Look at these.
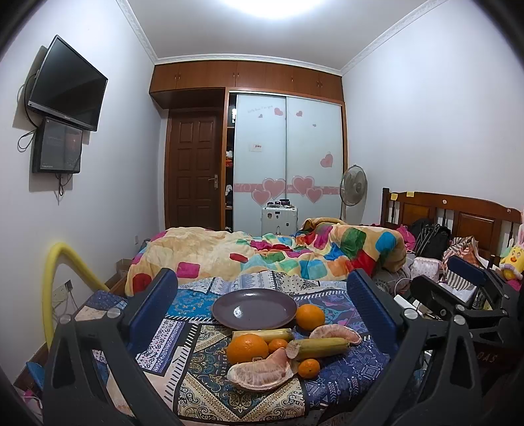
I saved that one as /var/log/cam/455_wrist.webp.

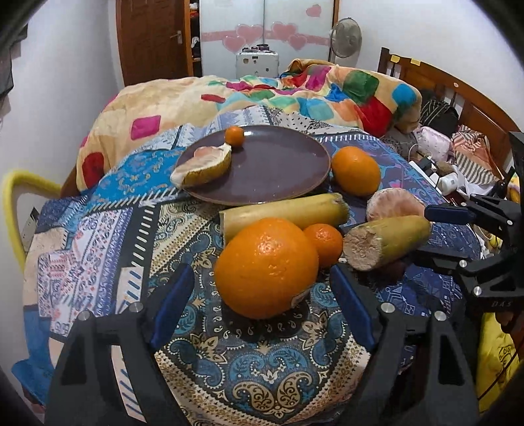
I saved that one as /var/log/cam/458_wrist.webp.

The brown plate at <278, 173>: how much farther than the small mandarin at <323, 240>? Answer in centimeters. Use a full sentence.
The depth of the brown plate at <278, 173> minus the depth of the small mandarin at <323, 240> comes out to 10.1cm.
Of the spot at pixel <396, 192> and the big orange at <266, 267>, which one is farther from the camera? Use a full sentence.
In this photo, of the big orange at <266, 267> and the spot at pixel <396, 192>, the more distant one is the spot at pixel <396, 192>.
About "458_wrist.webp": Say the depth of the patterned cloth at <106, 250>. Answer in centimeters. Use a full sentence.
Along the camera's viewing axis, the patterned cloth at <106, 250> is 16.6cm out.
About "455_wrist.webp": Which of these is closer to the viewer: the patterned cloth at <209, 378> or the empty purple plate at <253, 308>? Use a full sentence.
In the depth comparison of the patterned cloth at <209, 378> and the empty purple plate at <253, 308>, the closer one is the patterned cloth.
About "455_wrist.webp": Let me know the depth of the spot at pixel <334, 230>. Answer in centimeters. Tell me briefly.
The spot at pixel <334, 230> is at a depth of 105.6cm.
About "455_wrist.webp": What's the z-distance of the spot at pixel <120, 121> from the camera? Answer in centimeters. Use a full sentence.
As far as I can tell, the spot at pixel <120, 121> is 144.8cm from the camera.
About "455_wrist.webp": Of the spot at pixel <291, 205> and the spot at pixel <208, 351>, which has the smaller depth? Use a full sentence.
From the camera's viewpoint, the closer of the spot at pixel <291, 205> and the spot at pixel <208, 351> is the spot at pixel <208, 351>.
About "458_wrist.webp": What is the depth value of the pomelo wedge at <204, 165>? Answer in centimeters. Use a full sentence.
The pomelo wedge at <204, 165> lies at roughly 20.4cm from the camera.
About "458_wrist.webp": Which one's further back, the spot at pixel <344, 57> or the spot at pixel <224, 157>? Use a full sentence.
As for the spot at pixel <344, 57> and the spot at pixel <224, 157>, the farther away is the spot at pixel <344, 57>.
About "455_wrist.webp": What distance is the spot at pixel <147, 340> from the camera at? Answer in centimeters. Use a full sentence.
The range from the camera to the spot at pixel <147, 340> is 6.8cm.
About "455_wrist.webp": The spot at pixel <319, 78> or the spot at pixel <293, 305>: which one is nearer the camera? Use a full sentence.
Comparing how far the spot at pixel <319, 78> and the spot at pixel <293, 305> are from the camera, the nearer is the spot at pixel <293, 305>.
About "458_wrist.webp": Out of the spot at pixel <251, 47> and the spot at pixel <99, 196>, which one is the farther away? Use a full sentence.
Of the spot at pixel <251, 47> and the spot at pixel <99, 196>, the one sitting further away is the spot at pixel <251, 47>.
